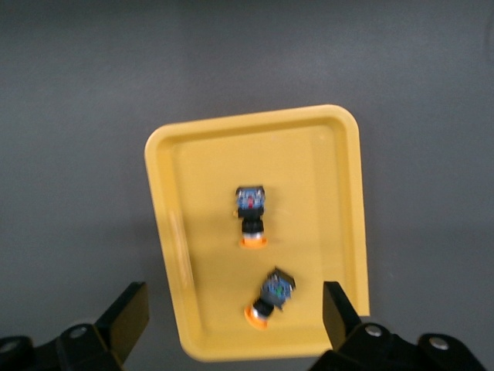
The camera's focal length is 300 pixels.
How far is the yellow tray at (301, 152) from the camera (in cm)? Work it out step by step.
Physical span ≈ 26.3 cm
Opposite edges: (162, 249), (364, 224)
Span in pixels = √((364 - 162)² + (249 - 224)²) = 204 px
Distance from the camera = focal length × physical span / span in pixels = 300 × 26.3 / 204 = 38.7 cm
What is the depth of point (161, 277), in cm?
44.2
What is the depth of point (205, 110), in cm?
39.2
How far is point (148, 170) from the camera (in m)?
0.377
